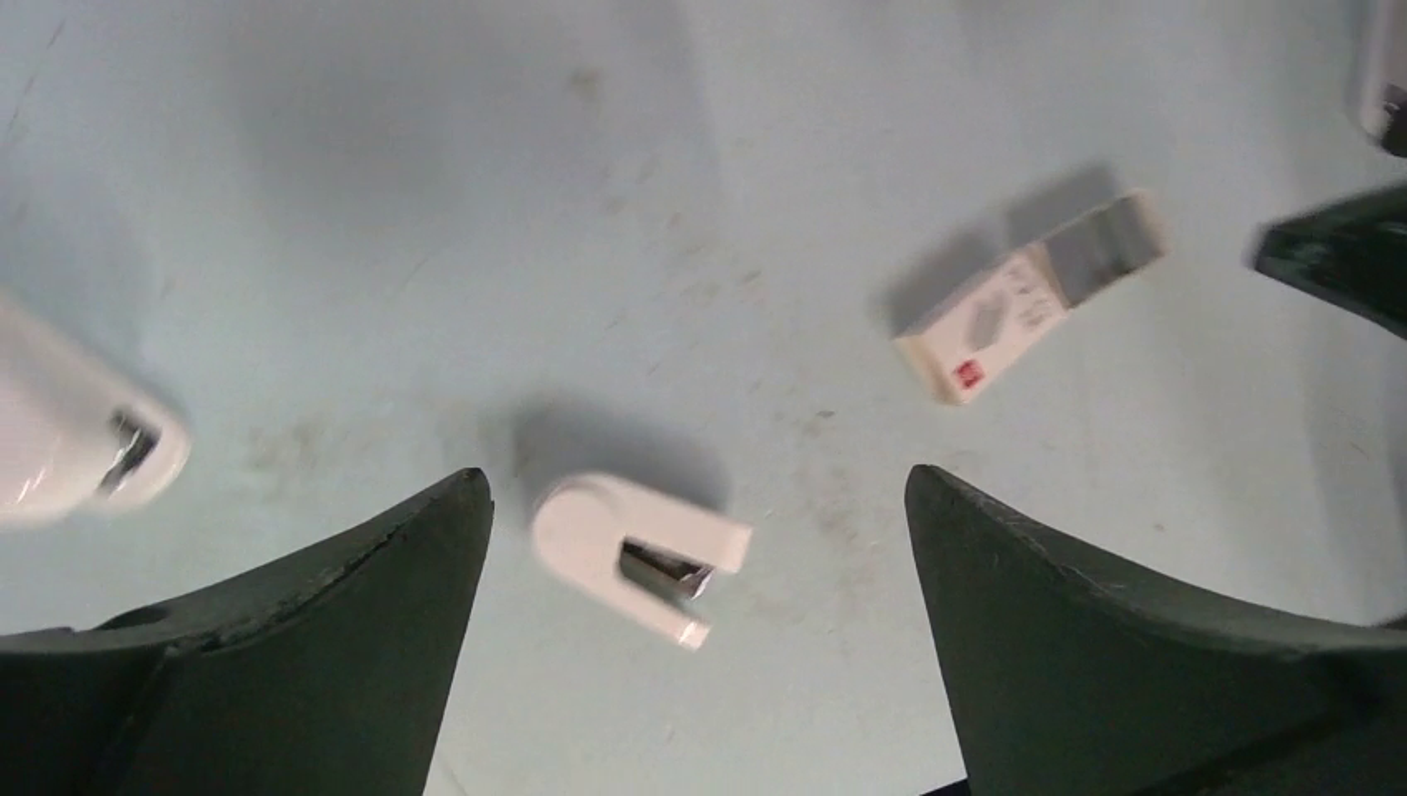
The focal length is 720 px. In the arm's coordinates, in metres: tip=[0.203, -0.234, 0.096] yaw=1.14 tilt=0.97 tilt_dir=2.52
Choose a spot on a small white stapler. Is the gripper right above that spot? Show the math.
Small white stapler: pixel (639, 556)
Spot straight below the gripper: (628, 469)
Offset right in the picture ~ 0.001 m
Offset up in the picture ~ -0.026 m
Picture right, in the arm's axes = (cos(yaw), sin(yaw)) = (cos(1.14), sin(1.14)) = (0.418, 0.909)
Picture up, in the arm's axes = (-sin(yaw), cos(yaw)) = (-0.909, 0.418)
Move = offset right * picture right + offset up * picture up = 0.001 * (0.418, 0.909) + (-0.026) * (-0.909, 0.418) = (0.024, -0.010) m
Goal = tip + move = (0.203, -0.234) + (0.024, -0.010) = (0.227, -0.244) m
Length of the move = sqrt(0.024**2 + (-0.010)**2) = 0.026 m
Lined up (within 0.02 m)? 0.026 >= 0.02, so no
